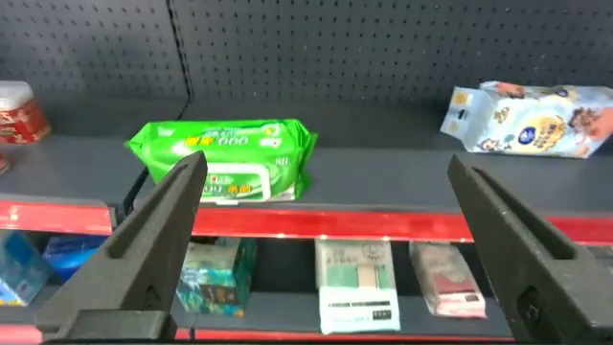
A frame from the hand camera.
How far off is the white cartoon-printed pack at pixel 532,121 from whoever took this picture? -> 0.472 m
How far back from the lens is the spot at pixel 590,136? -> 0.490 m
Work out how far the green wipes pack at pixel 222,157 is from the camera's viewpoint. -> 0.364 m
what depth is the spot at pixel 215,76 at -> 0.628 m
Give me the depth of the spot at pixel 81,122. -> 0.568 m
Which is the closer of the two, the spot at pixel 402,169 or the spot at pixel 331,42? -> the spot at pixel 402,169
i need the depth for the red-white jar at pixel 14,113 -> 0.478 m
